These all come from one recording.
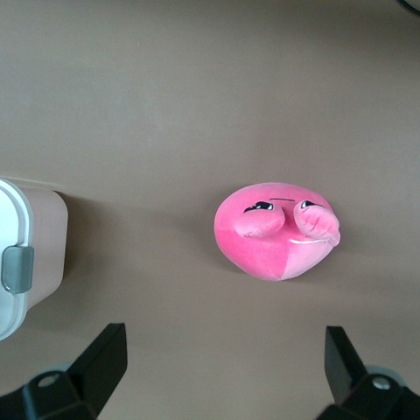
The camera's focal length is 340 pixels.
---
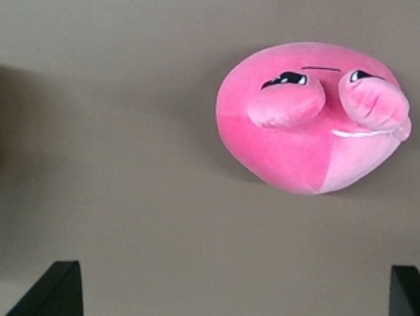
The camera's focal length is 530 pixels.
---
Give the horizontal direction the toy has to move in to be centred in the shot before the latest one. Left.
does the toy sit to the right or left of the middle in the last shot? Right.
